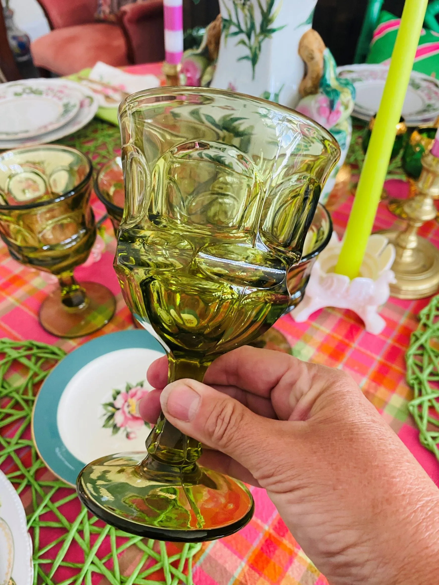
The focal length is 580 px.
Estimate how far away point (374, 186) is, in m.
0.30
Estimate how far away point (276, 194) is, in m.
0.21
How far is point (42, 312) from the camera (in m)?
0.35
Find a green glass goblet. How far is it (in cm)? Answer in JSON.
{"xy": [203, 277], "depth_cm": 20.1}
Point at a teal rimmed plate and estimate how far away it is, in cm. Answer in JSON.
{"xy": [93, 402], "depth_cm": 29.9}
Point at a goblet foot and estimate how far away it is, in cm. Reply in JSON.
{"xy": [164, 498], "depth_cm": 24.0}
